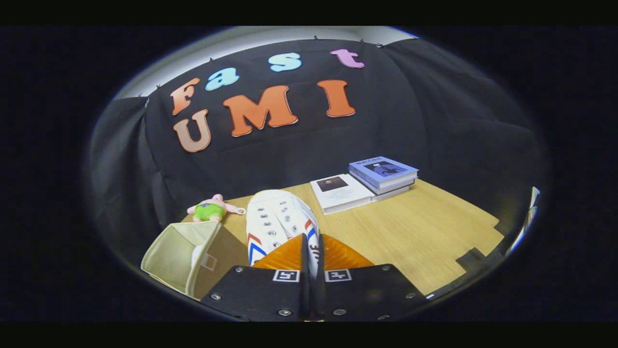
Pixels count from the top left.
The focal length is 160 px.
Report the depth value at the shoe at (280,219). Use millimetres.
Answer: It's about 157 mm away.
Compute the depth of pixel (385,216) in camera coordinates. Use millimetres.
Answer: Around 409 mm.
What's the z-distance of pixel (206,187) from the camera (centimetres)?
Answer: Maybe 82.5 cm.
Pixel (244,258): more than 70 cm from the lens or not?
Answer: No
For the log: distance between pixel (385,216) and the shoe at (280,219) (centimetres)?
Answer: The distance is about 35.5 cm.
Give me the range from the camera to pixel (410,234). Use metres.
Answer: About 0.312 m.
